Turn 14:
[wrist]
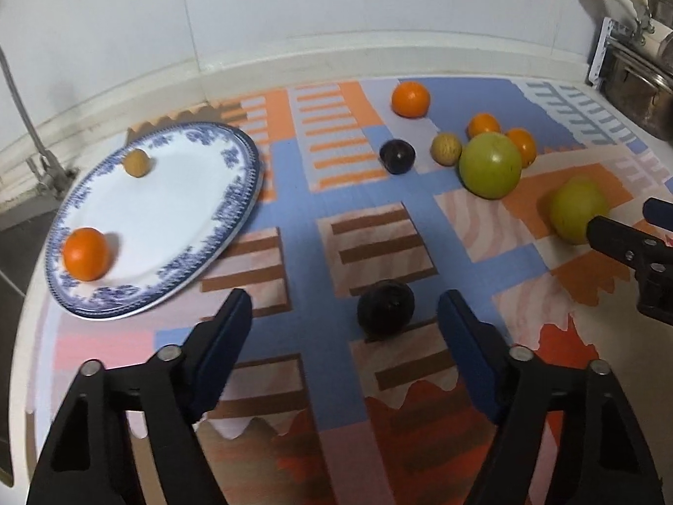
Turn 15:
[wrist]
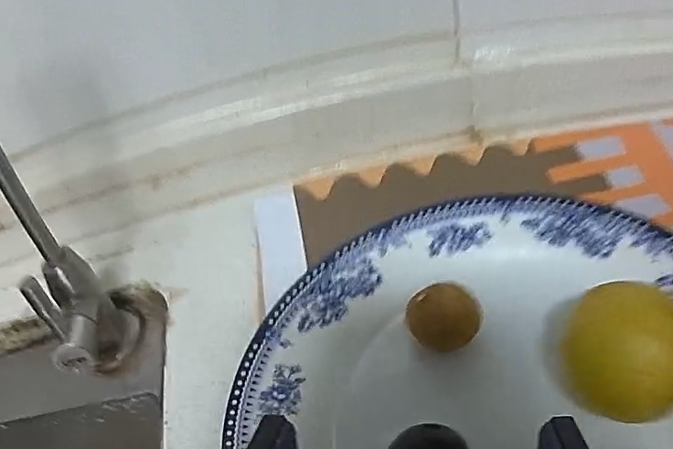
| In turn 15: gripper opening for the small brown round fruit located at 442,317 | 28 mm |
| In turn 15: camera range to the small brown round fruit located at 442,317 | 209 mm |
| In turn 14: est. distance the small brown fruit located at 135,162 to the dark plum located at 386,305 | 247 mm |
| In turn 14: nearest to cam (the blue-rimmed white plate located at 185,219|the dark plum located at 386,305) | the dark plum |
